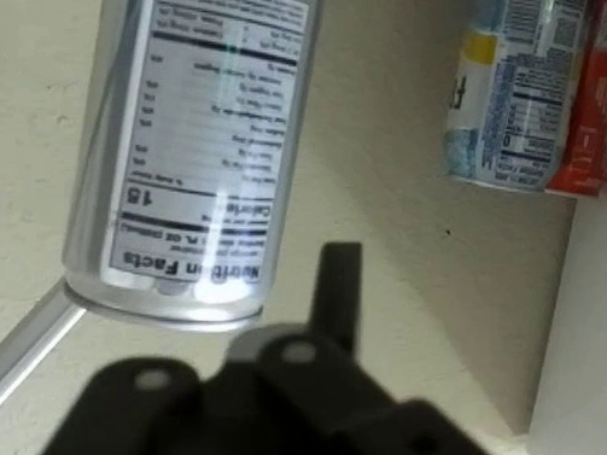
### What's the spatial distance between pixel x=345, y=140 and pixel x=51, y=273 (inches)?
7.4 inches

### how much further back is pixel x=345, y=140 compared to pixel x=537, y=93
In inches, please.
4.3 inches

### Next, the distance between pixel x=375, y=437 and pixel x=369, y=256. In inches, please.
18.5 inches

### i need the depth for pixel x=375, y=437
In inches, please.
3.8 inches

